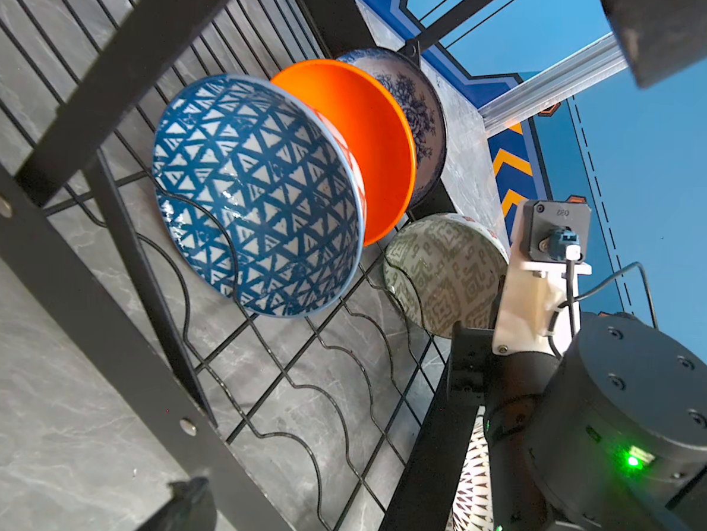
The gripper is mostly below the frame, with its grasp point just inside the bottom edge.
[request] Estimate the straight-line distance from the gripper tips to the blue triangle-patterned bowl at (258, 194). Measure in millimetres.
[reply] 170 mm
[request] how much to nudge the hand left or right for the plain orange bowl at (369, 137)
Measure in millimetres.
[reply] left: 24 mm
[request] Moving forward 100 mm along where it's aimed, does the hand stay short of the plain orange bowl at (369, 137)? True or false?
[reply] true
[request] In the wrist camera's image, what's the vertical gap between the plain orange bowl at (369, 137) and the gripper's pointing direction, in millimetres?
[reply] up: 45 mm
